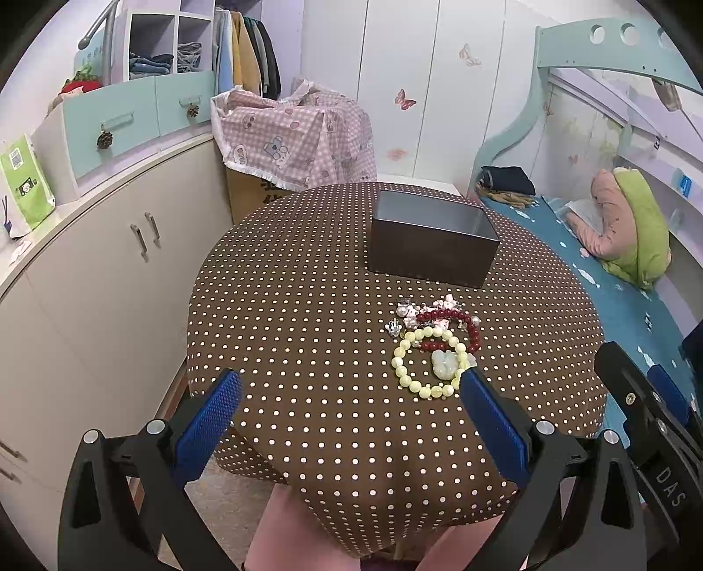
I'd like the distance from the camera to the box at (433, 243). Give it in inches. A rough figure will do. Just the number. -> 11
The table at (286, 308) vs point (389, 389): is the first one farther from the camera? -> yep
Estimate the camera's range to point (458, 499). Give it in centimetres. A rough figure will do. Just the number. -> 14
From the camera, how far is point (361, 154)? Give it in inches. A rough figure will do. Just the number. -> 49
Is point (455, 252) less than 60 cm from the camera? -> yep
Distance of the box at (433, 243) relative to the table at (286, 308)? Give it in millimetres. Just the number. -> 167
